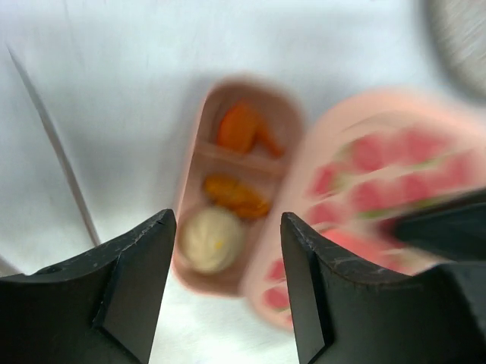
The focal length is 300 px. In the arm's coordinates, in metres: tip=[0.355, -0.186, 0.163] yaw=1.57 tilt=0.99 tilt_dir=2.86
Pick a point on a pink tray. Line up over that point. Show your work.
Pink tray: pixel (389, 153)
Spot straight below the gripper: (177, 209)
Offset right in the picture ≈ 0.078 m
Offset up in the picture ≈ 0.033 m
Picture right, in the arm's axes = (cos(yaw), sin(yaw)) = (cos(1.57), sin(1.57)) = (0.001, 1.000)
Picture up, in the arm's axes = (-sin(yaw), cos(yaw)) = (-1.000, 0.001)
Move = offset right × picture right + offset up × picture up = 0.078 × (0.001, 1.000) + 0.033 × (-1.000, 0.001) = (-0.033, 0.078) m
Goal = tip + move = (0.355, -0.186) + (-0.033, 0.078) = (0.322, -0.108) m
Distance to move = √((-0.033)² + 0.078²) = 0.085 m
Lined up to begin with (within 0.02 m)? 0.085 ≥ 0.02, so no
